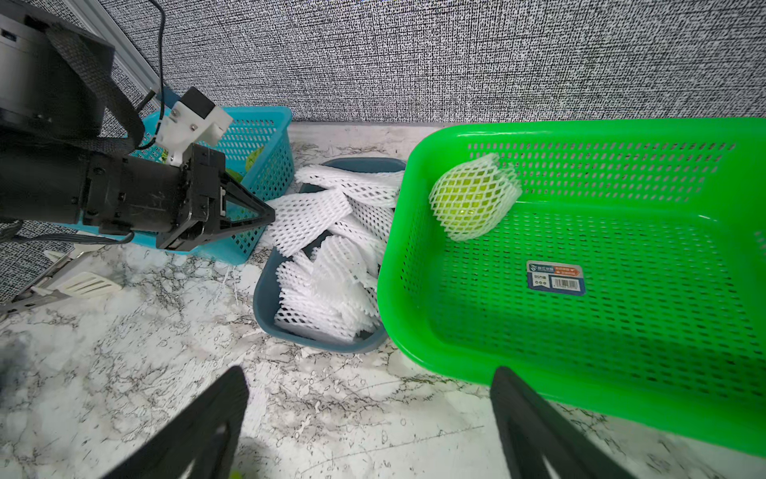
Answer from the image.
Is the gripper currently to the right of the dark blue tray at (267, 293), so that it must move left? Answer yes or no. -> yes
how far ahead of the gripper tips is the dark blue tray along its axis
Measure in m. Digits only. -> 0.189
Estimate the distance from the fingertips to the green basket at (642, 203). Measure in m. Digits only. -> 0.396
